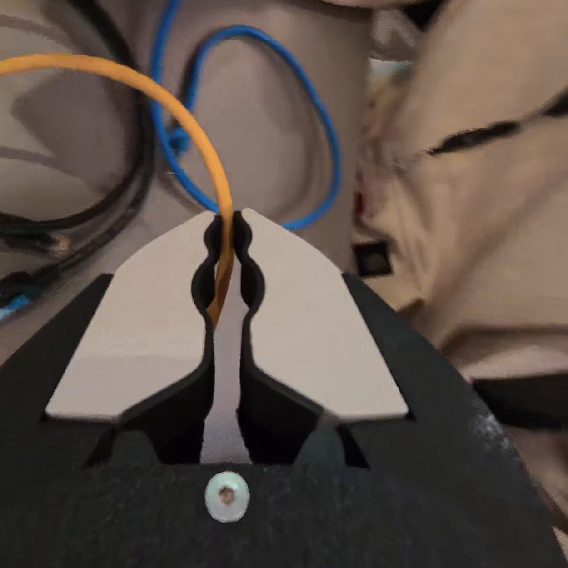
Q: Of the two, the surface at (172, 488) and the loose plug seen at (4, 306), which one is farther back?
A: The loose plug seen at (4, 306) is farther.
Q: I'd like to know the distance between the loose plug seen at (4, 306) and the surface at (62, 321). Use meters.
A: About 0.118 m, straight-line.
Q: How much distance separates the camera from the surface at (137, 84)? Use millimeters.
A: That's 116 mm.
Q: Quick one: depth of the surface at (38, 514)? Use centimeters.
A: Maybe 4.7 cm.
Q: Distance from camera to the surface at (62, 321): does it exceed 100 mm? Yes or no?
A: no
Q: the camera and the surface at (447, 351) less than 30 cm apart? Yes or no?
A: no
